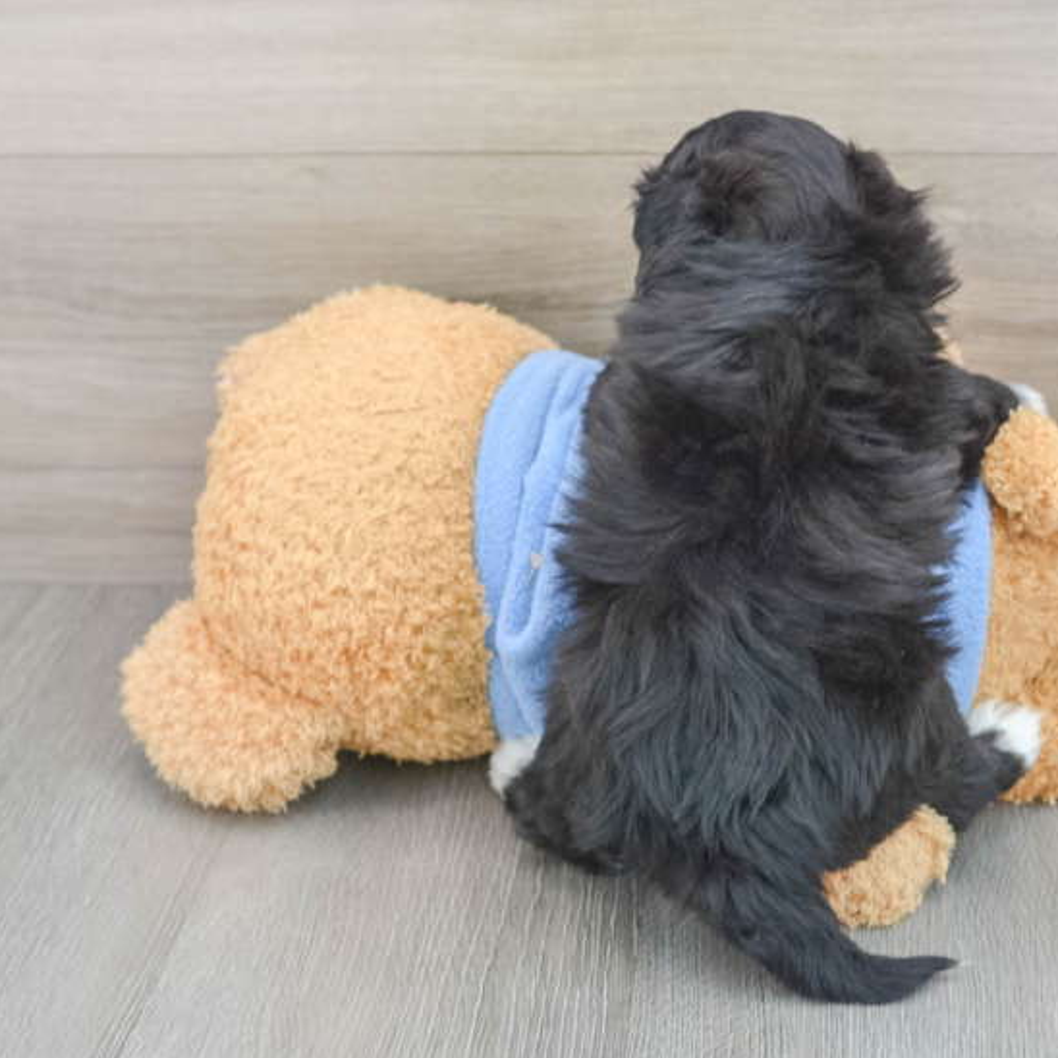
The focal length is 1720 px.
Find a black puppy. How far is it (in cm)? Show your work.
Location: (773, 553)
Edges: (750, 954), (788, 120)
Apparent span = √((788 - 750)² + (954 - 120)²) = 835 px
Actual span ≈ 23.3 cm
Depth = focal length × actual span / apparent span = 1720 × 23.3 / 835 = 48.0 cm
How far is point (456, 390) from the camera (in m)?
0.566
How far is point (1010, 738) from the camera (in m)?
0.543
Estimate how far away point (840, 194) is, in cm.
49.1
